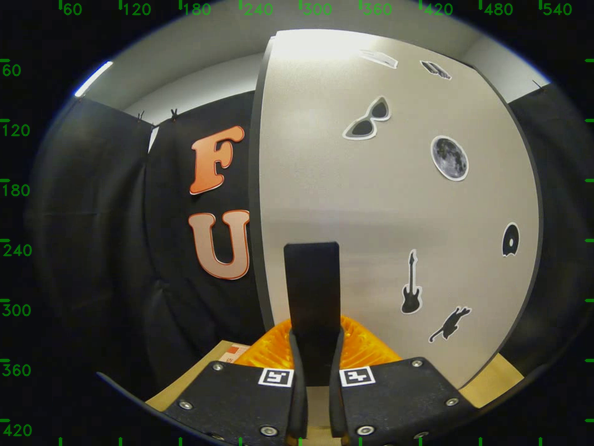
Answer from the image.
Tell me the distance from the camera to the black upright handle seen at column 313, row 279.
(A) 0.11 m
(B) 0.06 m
A
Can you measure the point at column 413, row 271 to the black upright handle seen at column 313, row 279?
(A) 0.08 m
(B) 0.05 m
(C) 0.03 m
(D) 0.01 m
A
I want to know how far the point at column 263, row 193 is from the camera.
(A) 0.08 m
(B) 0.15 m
B
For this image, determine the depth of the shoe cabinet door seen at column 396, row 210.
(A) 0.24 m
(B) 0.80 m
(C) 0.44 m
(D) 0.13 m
D
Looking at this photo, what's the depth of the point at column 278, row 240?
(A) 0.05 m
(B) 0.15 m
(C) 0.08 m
B
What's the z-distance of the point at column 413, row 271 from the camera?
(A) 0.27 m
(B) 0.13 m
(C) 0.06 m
B
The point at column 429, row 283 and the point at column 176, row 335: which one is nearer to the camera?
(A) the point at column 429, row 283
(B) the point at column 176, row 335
A
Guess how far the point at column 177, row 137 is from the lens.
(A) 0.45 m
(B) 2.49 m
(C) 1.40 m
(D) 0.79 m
D
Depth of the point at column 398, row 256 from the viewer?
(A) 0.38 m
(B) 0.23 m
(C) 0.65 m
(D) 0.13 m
D
